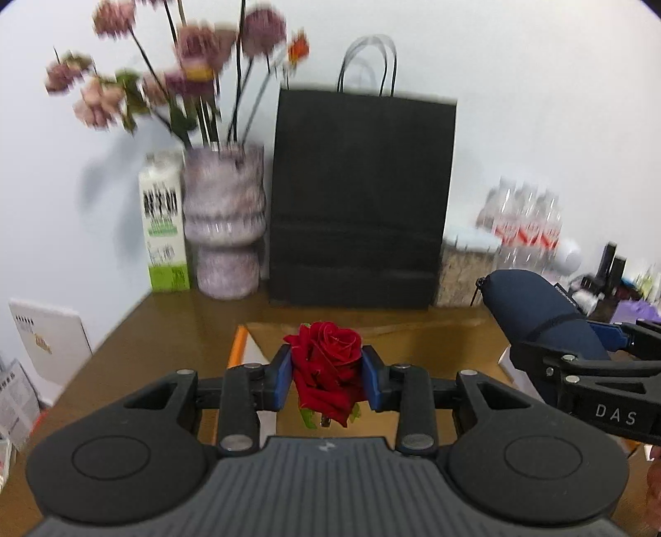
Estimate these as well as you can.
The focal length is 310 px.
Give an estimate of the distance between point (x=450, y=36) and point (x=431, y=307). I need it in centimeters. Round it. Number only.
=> 50
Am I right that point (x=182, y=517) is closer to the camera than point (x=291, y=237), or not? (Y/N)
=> Y
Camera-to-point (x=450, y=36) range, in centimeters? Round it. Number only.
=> 40
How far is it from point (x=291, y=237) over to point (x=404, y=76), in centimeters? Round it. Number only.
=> 34
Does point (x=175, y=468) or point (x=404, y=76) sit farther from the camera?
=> point (x=404, y=76)
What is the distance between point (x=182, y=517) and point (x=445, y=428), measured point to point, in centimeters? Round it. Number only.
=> 28
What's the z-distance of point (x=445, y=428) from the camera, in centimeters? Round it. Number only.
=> 26
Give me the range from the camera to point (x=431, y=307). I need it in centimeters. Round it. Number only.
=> 49
